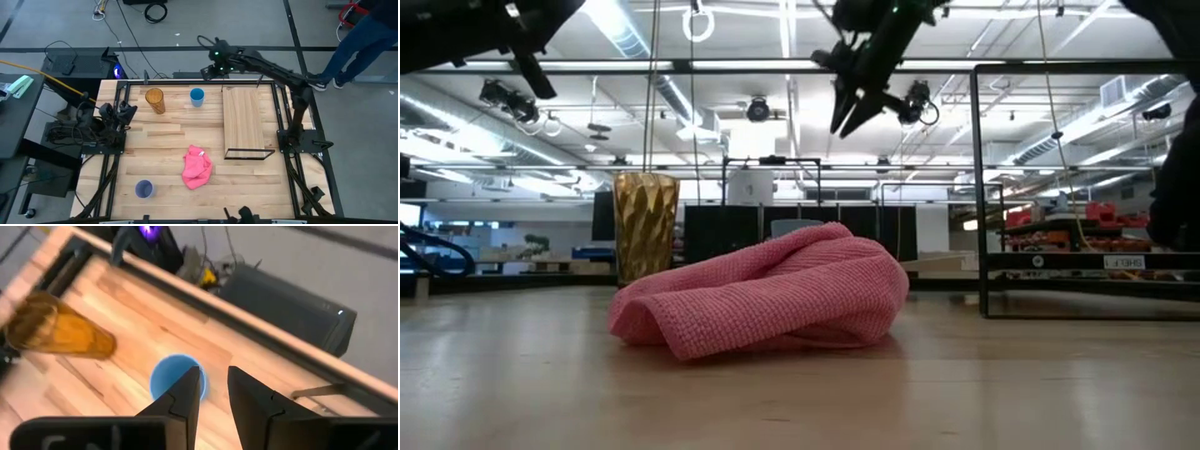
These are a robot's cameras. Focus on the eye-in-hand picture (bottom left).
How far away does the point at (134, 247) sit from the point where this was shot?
The camera is 18.4 in from the point at (134, 247).

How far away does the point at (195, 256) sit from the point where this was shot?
The camera is 46.8 in from the point at (195, 256).

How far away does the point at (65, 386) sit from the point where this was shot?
The camera is 16.5 in from the point at (65, 386).

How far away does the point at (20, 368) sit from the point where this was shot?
The camera is 18.2 in from the point at (20, 368).

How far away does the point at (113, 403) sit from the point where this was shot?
The camera is 15.2 in from the point at (113, 403).

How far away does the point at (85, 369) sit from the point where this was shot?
The camera is 16.6 in from the point at (85, 369).

